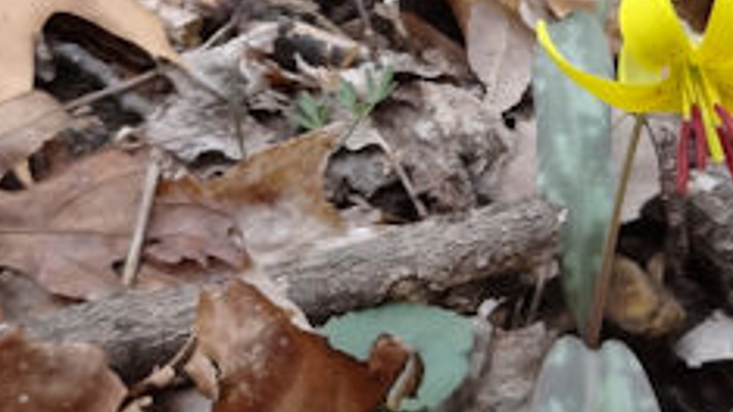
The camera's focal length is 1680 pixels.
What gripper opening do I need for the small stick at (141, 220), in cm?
0.3 centimetres.
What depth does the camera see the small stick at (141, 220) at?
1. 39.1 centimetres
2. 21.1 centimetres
1. 39.1 centimetres
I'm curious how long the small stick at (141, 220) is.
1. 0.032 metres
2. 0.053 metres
1. 0.032 metres
